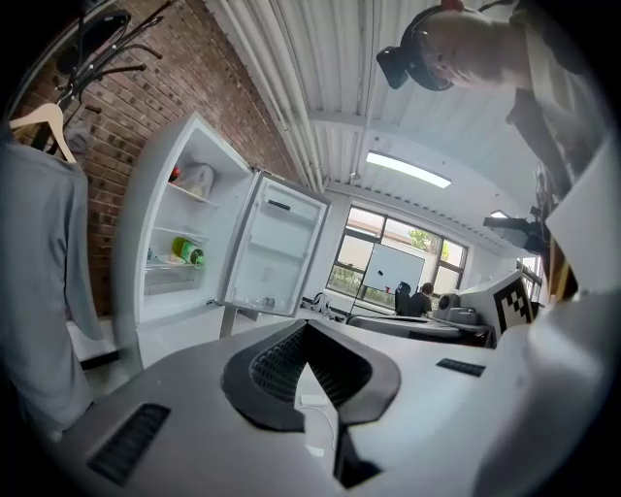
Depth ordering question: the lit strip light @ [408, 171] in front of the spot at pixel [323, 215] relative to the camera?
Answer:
no
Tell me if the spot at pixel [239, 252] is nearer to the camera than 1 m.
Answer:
yes
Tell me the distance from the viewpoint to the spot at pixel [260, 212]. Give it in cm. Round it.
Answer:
It's 78 cm away.
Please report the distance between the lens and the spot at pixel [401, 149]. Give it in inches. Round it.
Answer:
Around 67 in.
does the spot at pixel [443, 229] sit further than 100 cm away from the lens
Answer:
yes
